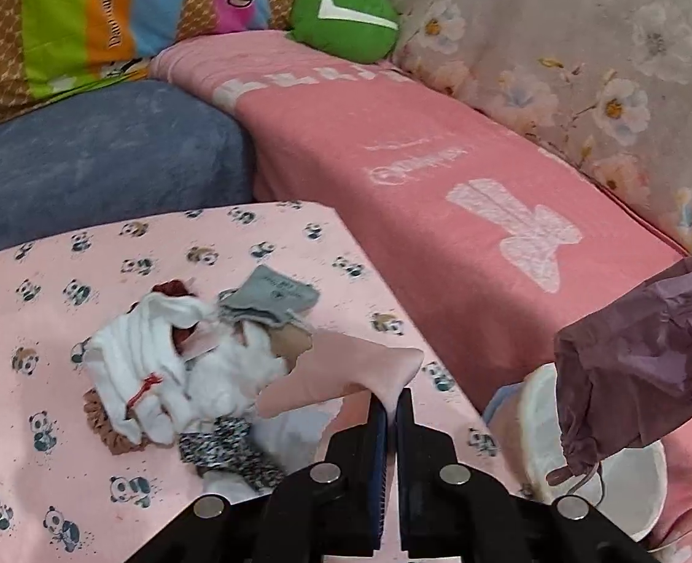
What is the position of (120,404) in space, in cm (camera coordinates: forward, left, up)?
(23.7, 17.3, -8.7)

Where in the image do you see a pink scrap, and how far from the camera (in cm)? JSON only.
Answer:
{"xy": [339, 381], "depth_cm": 12.5}

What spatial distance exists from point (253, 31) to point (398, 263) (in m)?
0.860

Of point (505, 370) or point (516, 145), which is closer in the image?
point (505, 370)

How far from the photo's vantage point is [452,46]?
92.9 cm

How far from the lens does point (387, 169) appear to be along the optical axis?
0.544m

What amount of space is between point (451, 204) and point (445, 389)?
27.9 centimetres

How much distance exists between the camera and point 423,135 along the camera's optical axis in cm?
69.9

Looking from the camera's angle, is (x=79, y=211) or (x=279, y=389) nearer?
(x=279, y=389)

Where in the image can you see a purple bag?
[643, 354]

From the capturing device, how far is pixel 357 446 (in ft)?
0.296

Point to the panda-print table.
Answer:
[19, 516]

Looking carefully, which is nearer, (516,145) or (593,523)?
(593,523)

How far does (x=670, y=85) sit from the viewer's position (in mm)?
570

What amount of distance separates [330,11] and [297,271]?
37.09 inches

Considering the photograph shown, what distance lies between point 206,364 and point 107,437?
10.8cm

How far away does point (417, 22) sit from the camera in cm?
95.5

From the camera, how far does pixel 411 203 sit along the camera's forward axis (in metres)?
0.507

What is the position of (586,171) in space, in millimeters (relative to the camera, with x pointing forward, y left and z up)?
(867, -656, 321)

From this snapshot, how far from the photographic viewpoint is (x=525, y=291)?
1.462 ft
